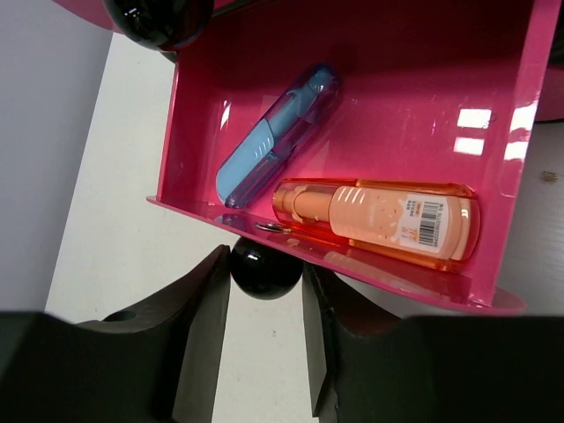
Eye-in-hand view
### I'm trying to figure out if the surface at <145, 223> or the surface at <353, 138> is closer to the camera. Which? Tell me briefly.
It's the surface at <353, 138>.

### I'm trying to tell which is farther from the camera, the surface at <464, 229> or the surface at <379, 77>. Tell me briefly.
The surface at <379, 77>, it's more distant.

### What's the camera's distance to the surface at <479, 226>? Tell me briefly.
Approximately 94 mm.

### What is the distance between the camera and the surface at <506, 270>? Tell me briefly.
Looks like 157 mm.

